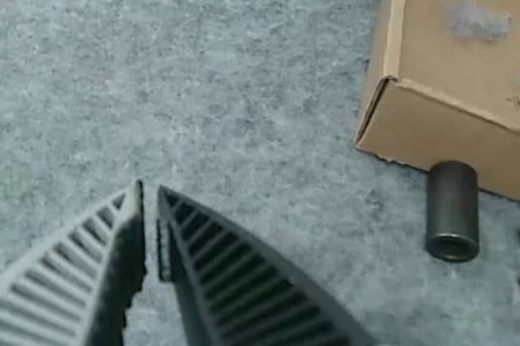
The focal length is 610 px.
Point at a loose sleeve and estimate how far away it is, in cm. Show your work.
Pixel: (451, 208)
Opposite edges: (452, 161), (452, 261)
Apparent size = 261 - 161 = 100 px
Physical size ≈ 3.5 cm
Depth = focal length · physical size / apparent size = 610 · 3.5 / 100 = 21.4 cm
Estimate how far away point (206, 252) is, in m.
0.106
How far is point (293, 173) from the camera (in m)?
0.228
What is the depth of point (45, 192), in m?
0.207
